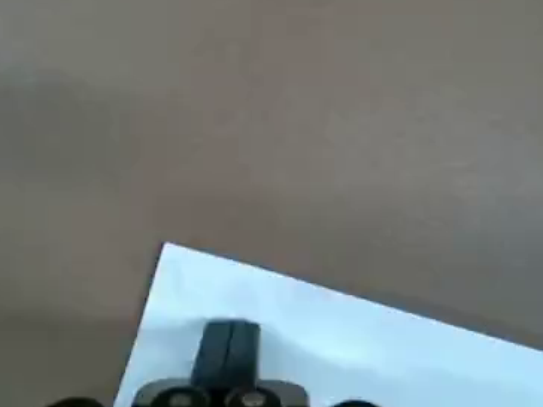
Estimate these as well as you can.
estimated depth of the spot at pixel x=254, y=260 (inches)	6.4
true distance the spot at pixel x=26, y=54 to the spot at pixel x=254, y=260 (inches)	3.2
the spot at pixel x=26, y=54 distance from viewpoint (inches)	5.9
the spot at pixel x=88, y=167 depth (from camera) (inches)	6.1
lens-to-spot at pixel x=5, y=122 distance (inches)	5.9
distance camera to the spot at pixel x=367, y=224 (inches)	6.5
